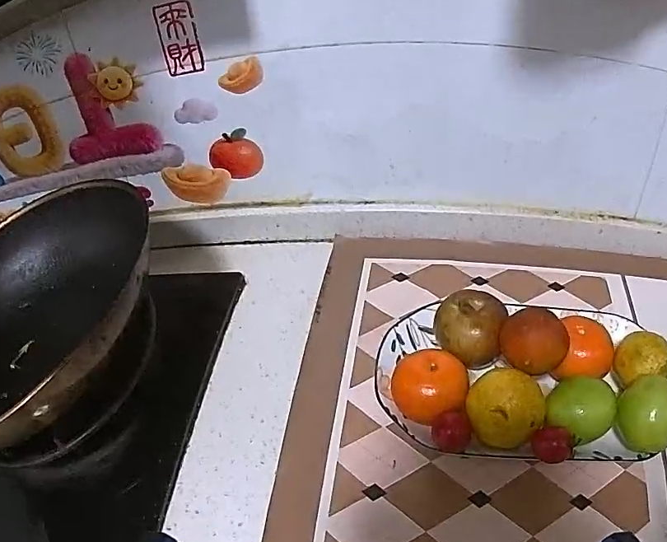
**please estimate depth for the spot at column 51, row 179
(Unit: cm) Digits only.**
60

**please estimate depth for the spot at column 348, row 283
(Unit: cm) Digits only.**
54

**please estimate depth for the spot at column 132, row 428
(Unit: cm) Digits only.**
44

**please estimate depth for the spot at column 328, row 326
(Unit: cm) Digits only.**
50

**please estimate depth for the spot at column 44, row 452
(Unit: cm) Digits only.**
37

